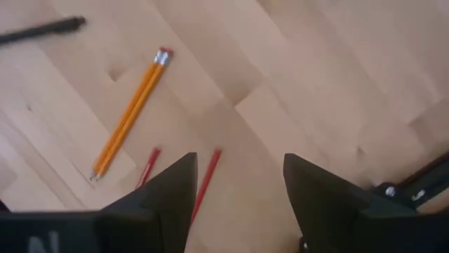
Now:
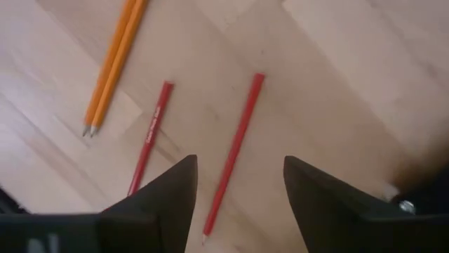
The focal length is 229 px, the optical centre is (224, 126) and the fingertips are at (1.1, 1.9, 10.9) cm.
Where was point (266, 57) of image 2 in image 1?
[222, 139]
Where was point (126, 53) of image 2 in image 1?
[130, 126]
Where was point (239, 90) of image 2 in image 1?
[204, 157]
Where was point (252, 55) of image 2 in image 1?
[214, 136]
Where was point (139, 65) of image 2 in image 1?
[138, 135]
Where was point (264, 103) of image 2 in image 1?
[220, 168]
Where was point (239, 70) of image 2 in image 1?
[205, 145]
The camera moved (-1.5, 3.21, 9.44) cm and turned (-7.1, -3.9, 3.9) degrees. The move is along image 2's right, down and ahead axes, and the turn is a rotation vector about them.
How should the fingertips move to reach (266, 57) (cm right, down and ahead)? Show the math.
Match in image 1: (222, 139)
Lens distortion: small
With the camera's turn undone = (222, 139) rotated by (7.1, 3.9, -3.9) degrees = (238, 110)
Parallax in y = 110 - 57 = 53 px
Pixels from centre = 110 - 126 = -16 px
Depth = (focal length × move down - pixels from centre × move ahead) / parallax = (229 × 3.21 - (-16) × 9.44) / 53 = (735.09 - (-151.04)) / 53 = 886.13 / 53 = 16.7 cm
Right of the camera = (x - centre x) × depth / focal length = (266 - 224) × 16.7 / 229 = 3.1 cm
Down from the camera = (y - centre y) × depth / focal length = (57 - 126) × 16.7 / 229 = -5.0 cm
From the fingertips = (right, down, depth) - fingertips = (3.1, -5.0, 16.7) - (1.1, 1.9, 10.9) = (2.0, -6.9, 5.8) cm
Between the fingers? no
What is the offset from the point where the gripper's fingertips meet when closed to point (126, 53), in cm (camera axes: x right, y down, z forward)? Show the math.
Match in image 1: (130, 126)
Lens distortion: small
With the camera's turn undone = (130, 126) rotated by (7.1, 3.9, -3.9) degrees = (147, 104)
Parallax in y = 104 - 53 = 51 px
Pixels from centre = 104 - 126 = -22 px
Depth = (focal length × move down - pixels from centre × move ahead) / parallax = (229 × 3.21 - (-22) × 9.44) / 51 = (735.09 - (-207.68)) / 51 = 942.77 / 51 = 18.5 cm
Right of the camera = (x - centre x) × depth / focal length = (126 - 224) × 18.5 / 229 = -7.9 cm
Down from the camera = (y - centre y) × depth / focal length = (53 - 126) × 18.5 / 229 = -5.9 cm
From the fingertips = (right, down, depth) - fingertips = (-7.9, -5.9, 18.5) - (1.1, 1.9, 10.9) = (-9.0, -7.8, 7.6) cm
Between the fingers? no
